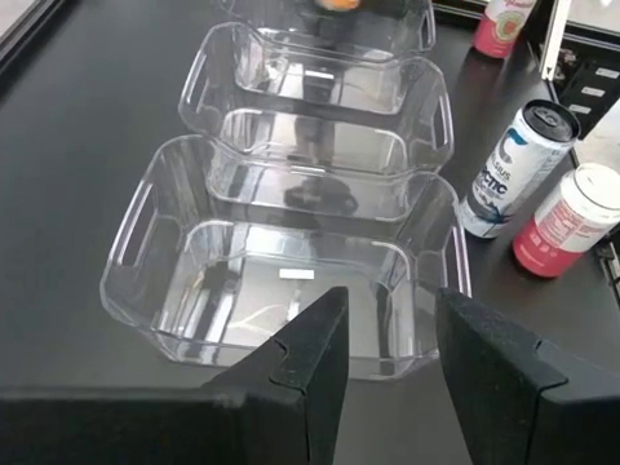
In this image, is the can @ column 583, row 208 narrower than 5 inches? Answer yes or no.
yes

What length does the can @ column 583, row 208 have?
12.8 centimeters

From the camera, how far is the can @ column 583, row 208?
37.1 centimeters

